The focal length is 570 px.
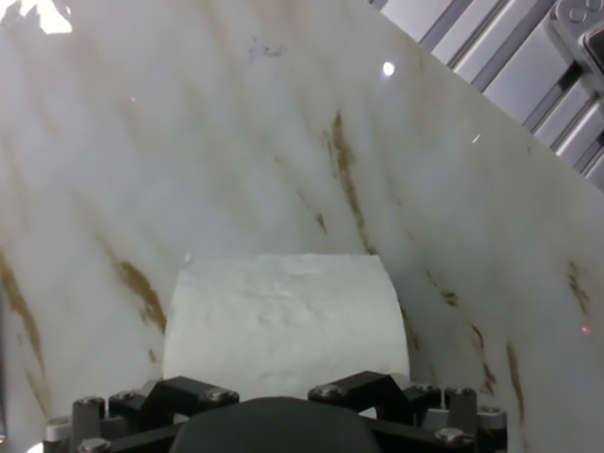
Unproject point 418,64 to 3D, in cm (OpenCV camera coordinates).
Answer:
(7.0, -9.7, 34.4)

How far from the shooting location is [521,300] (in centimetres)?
34.6

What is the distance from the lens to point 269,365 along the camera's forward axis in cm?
24.4

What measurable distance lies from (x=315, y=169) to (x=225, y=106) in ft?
0.21

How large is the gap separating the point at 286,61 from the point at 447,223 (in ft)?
0.45

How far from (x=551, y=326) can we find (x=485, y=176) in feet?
0.32

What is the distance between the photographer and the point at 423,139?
34.4 centimetres

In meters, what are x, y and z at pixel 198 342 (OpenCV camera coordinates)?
(-0.045, 0.050, 0.245)

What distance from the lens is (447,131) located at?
0.34 m

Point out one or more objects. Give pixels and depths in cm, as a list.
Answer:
- roll (286,313): 25.6 cm

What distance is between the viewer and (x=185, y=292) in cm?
26.3

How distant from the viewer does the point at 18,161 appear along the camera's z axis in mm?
333

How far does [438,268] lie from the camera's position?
34.4cm

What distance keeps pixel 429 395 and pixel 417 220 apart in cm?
19.7

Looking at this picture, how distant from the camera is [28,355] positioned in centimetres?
33.3
